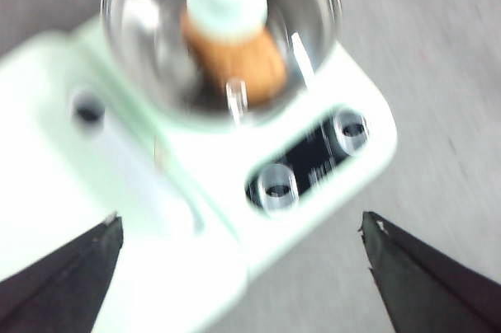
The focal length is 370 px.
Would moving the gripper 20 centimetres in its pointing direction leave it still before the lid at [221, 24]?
no
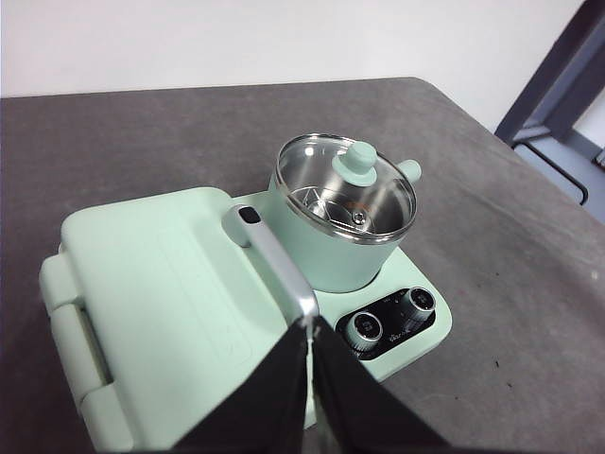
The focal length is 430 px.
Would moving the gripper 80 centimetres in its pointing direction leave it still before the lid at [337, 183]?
no
